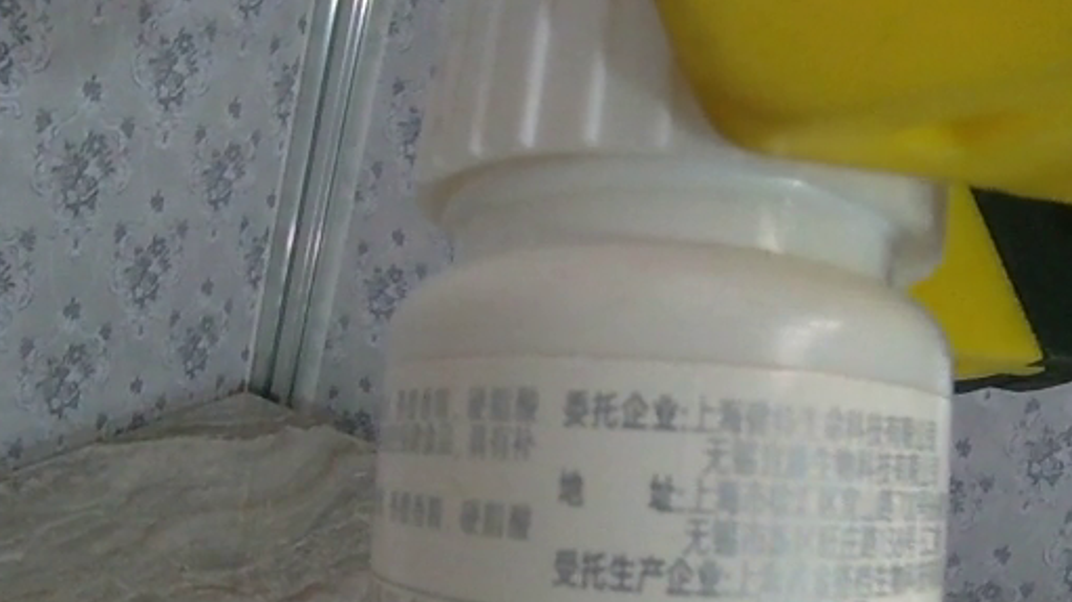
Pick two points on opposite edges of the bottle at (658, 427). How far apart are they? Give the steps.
Physical span ≈ 4.4 cm
Opposite edges: (385, 410), (946, 445)
Span in the image = √((946 - 385)² + (445 - 410)²) = 562 px
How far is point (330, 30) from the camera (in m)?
0.606
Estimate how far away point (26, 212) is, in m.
0.444
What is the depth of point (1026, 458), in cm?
58.7
